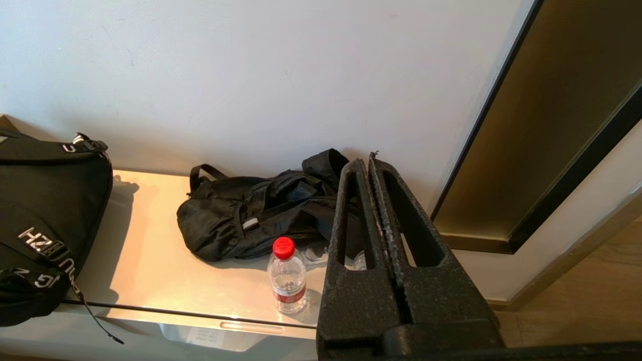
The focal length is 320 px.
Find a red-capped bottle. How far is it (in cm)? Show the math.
Pixel: (286, 266)
Edge pixels: (270, 279), (305, 270)
Size in pixels = √((305 - 270)² + (279 - 270)²) = 36 px
True size ≈ 5.6 cm
Depth = focal length × true size / size in pixels = 320 × 5.6 / 36 = 49.8 cm
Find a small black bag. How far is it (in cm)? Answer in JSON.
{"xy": [54, 173], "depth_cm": 59.6}
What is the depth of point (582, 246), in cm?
98.6
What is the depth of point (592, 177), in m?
0.751
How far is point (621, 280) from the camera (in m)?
1.694
